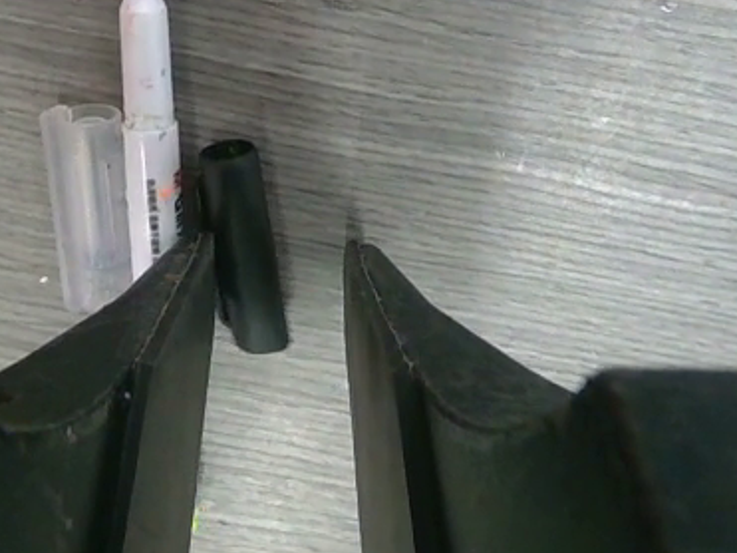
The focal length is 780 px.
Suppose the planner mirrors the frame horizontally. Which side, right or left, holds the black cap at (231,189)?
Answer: right
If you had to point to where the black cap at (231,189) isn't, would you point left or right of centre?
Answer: right
